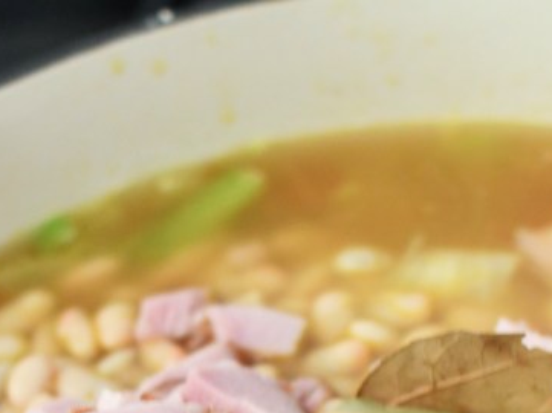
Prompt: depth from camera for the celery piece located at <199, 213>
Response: 598 mm

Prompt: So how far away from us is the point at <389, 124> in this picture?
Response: 609 mm

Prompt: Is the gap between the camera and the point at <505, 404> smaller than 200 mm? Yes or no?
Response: no

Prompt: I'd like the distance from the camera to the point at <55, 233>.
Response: 600 mm

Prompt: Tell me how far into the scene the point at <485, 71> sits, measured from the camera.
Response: 590 mm

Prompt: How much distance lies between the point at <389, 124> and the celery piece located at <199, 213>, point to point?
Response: 54 mm

